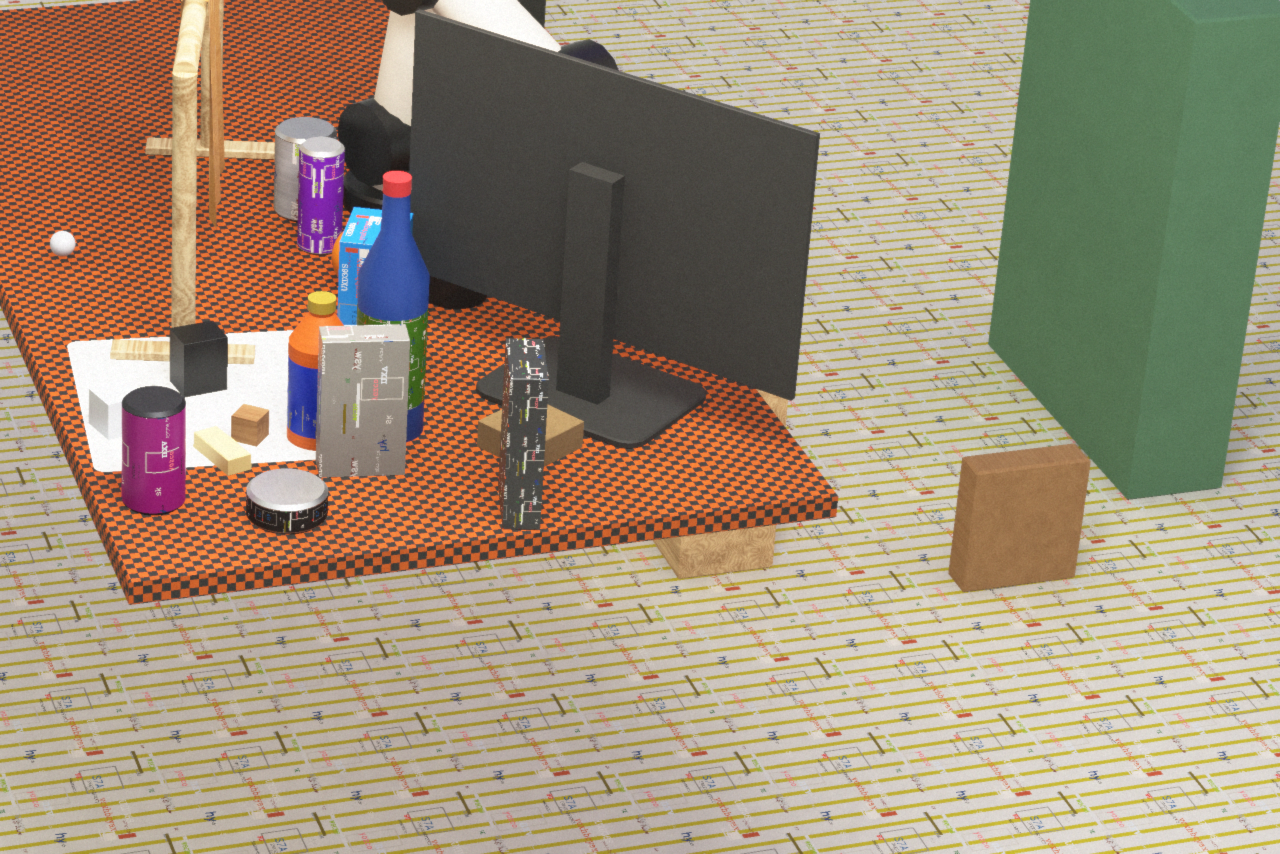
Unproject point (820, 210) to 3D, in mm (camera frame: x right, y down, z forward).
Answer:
(317, -380, 6591)

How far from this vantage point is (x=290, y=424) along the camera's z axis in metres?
4.034

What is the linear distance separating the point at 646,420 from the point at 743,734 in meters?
1.087

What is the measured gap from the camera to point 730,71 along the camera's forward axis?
23.312 ft

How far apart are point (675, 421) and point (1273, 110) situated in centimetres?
168.1

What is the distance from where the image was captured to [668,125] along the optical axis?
3.978 metres

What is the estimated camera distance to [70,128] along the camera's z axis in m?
4.715

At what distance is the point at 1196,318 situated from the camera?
562.2 centimetres

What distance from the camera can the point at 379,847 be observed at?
4825 mm

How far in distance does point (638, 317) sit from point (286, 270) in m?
0.519

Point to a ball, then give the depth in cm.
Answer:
(62, 243), 438.2 cm

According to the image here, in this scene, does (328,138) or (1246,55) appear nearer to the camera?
(328,138)

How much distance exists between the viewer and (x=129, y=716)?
5.053 meters

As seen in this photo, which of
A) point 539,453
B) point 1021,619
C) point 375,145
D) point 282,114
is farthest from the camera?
point 1021,619

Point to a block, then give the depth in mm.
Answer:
[222, 450], 3979 mm

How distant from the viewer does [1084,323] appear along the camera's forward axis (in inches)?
229.08

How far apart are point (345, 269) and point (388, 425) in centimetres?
25.5

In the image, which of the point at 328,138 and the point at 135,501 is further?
the point at 328,138

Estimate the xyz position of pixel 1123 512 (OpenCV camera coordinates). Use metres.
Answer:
(0.737, 0.130, 5.716)
